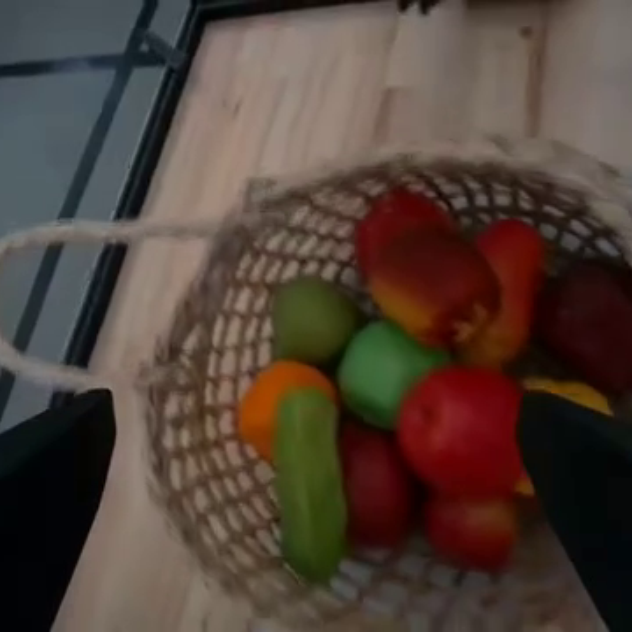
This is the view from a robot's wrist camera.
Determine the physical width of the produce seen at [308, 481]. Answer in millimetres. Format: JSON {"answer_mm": 42}
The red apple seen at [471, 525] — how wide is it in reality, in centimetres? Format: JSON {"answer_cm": 5.6}
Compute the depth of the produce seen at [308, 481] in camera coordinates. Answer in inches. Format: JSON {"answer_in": 14.2}
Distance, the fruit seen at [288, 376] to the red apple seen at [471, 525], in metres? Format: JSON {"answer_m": 0.155}
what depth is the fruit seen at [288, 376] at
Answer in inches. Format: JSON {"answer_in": 16.3}
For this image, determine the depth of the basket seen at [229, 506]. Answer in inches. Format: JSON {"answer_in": 15.1}
